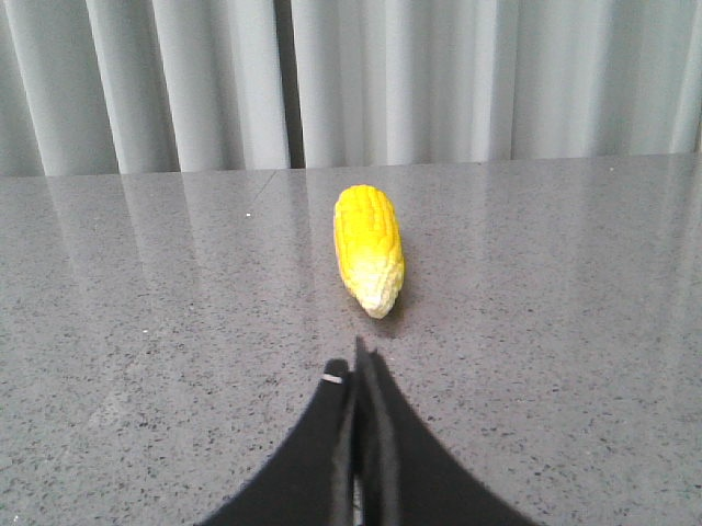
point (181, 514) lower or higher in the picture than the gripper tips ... lower
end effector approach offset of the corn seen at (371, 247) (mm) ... 228
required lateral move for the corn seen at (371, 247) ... right
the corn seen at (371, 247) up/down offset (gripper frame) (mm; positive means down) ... 49
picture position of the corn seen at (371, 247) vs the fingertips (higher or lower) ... higher
